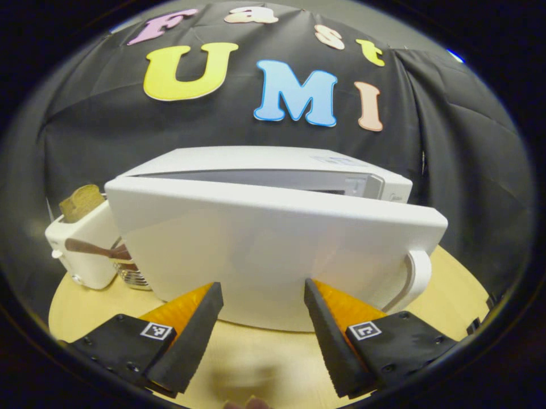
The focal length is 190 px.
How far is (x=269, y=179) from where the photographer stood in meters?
0.197

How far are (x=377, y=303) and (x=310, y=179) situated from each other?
191 mm

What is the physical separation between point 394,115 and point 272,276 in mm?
1146

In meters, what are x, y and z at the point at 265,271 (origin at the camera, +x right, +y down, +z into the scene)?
(-0.006, 0.067, 0.149)

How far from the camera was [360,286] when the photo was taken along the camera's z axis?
0.145 metres

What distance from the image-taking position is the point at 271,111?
2.020ft

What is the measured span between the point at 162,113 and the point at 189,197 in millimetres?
604

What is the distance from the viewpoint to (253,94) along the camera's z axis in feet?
1.851

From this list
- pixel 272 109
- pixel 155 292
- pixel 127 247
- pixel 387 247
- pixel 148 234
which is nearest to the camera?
pixel 387 247

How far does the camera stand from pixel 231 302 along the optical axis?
0.190 m

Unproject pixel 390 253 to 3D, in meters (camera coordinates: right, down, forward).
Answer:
(0.099, 0.046, 0.124)

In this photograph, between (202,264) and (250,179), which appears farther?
(250,179)

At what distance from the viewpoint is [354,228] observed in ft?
0.387

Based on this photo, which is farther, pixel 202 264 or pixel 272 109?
pixel 272 109

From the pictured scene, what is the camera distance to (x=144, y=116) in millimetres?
451

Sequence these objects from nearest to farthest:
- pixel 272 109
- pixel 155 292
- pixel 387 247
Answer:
pixel 387 247, pixel 155 292, pixel 272 109

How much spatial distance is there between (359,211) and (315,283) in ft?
0.246

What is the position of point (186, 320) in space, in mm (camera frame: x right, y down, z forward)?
(-49, 77, 75)

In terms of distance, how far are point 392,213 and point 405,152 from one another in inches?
41.40

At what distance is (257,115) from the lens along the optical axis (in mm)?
611

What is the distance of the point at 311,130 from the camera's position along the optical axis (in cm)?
69.8

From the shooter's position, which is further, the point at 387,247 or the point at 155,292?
the point at 155,292

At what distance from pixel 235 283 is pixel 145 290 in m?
0.274
